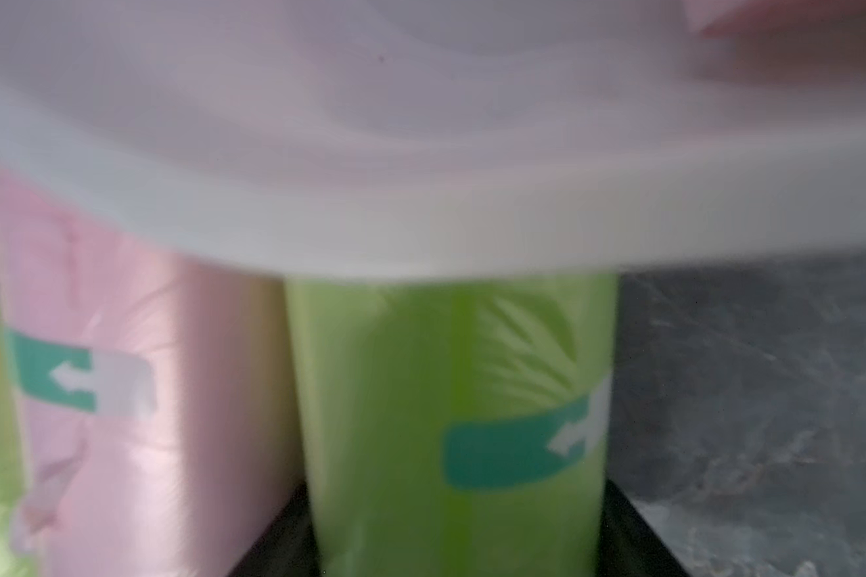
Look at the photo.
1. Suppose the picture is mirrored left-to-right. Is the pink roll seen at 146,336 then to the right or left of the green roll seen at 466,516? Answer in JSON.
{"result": "right"}
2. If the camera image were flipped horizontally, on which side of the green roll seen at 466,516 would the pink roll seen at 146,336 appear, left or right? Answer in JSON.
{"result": "right"}
